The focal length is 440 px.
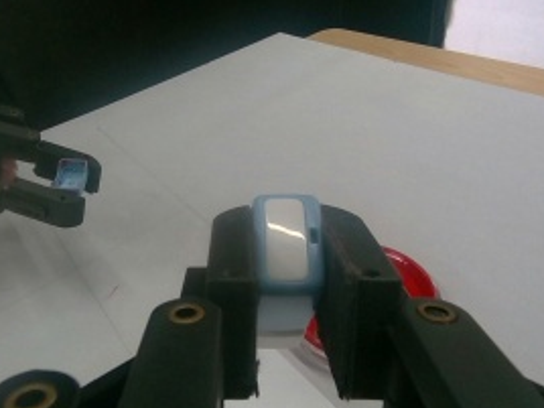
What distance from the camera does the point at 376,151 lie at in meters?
0.362

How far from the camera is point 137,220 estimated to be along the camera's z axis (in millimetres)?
330

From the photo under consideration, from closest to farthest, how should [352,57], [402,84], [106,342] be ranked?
[106,342] < [402,84] < [352,57]

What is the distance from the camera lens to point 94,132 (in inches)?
17.90

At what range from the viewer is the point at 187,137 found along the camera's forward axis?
42.1cm

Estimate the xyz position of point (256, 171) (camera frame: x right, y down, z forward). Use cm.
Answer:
(-1.3, -2.6, 36.2)

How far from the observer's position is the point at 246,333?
76 mm

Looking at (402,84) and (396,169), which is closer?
(396,169)

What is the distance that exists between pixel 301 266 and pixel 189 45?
121.2cm

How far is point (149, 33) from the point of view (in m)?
1.124

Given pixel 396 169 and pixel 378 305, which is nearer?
pixel 378 305

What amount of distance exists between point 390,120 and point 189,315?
35.9 cm

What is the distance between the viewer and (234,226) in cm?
9.4

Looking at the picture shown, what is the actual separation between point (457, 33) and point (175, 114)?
5.038 ft

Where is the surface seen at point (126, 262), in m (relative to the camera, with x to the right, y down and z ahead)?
(-0.100, 0.040, 0.295)

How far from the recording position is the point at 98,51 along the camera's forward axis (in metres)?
1.081

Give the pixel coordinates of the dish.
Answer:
(409,281)

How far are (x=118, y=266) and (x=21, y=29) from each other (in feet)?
3.065
